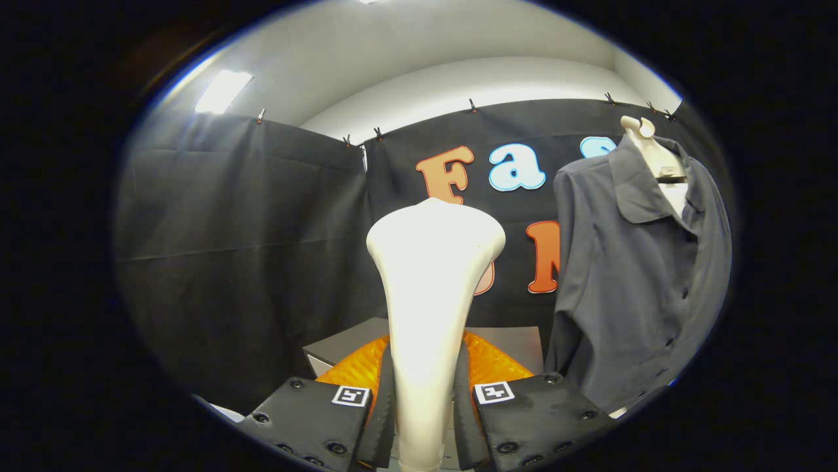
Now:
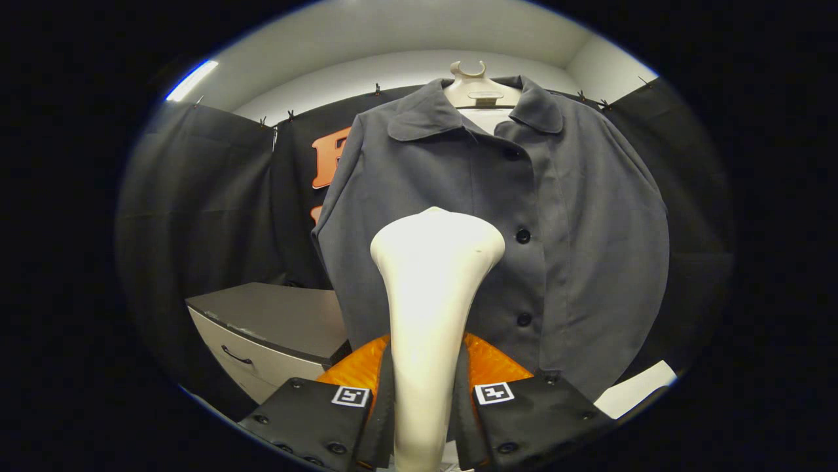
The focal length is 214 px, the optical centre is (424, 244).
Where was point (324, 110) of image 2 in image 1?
[418, 128]
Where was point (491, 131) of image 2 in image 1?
[679, 217]
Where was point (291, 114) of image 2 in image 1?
[378, 132]
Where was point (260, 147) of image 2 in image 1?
[351, 168]
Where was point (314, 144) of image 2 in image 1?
[418, 167]
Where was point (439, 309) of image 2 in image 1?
moved
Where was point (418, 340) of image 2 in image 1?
moved
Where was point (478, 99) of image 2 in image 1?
[662, 175]
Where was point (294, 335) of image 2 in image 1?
hidden
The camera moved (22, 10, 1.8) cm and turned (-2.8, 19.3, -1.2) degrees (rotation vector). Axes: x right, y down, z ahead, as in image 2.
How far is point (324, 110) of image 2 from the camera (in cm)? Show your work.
In image 1: (418, 128)
Lens distortion: too large to triangulate
Estimated depth ≈ 86.3 cm
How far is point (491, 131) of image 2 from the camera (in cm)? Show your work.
In image 1: (679, 217)
Lens distortion: too large to triangulate
Estimated depth ≈ 19.7 cm
